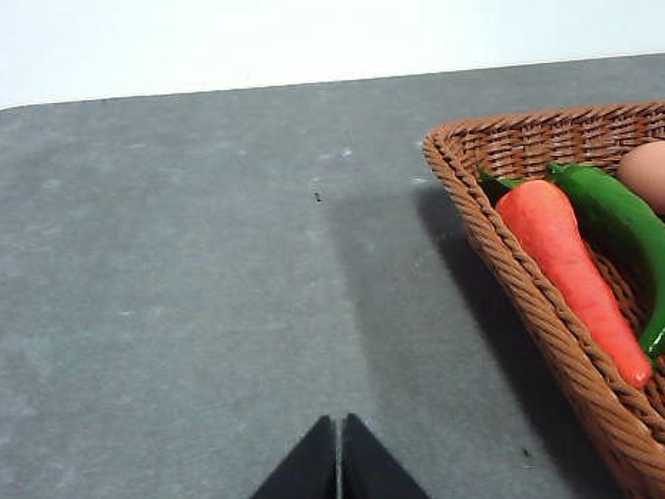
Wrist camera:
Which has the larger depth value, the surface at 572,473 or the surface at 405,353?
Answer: The surface at 405,353.
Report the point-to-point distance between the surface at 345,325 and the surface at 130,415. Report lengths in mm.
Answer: 117 mm.
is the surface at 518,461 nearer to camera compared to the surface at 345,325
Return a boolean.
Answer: True
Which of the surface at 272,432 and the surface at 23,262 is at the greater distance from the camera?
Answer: The surface at 23,262.
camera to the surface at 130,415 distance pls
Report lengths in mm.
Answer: 300 mm.
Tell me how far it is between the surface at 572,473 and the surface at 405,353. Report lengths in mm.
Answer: 98 mm.
